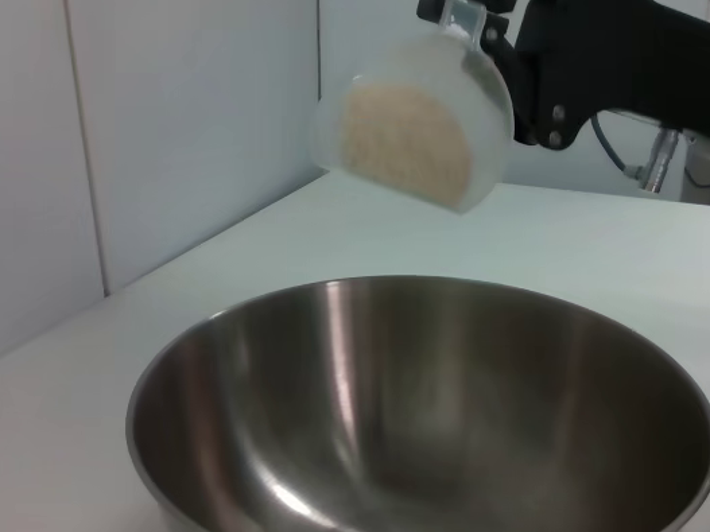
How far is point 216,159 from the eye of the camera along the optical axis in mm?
723

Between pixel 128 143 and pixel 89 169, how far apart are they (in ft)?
0.149

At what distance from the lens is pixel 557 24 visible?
32.8cm

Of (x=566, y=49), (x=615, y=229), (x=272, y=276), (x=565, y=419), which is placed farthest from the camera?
(x=615, y=229)

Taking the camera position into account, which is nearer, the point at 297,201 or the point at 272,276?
the point at 272,276

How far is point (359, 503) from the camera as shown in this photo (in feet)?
1.266

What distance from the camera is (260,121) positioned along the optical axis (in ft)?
2.579

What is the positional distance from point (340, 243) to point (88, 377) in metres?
0.277

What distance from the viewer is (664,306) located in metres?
0.590

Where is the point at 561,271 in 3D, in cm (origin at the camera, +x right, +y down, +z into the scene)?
(16.1, 0.4, 65.2)

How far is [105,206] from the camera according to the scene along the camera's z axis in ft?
1.952

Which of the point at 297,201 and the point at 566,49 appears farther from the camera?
the point at 297,201

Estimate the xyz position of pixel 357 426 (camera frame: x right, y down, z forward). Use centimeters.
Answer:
(0.1, 8.1, 41.5)

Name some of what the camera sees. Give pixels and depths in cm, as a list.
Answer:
- white tiled wall (103, 92): 57.3 cm

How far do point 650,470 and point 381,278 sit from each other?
6.11 inches

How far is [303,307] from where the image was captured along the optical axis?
40.8 centimetres

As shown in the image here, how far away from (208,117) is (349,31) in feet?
0.782

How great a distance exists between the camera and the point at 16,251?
20.63 inches
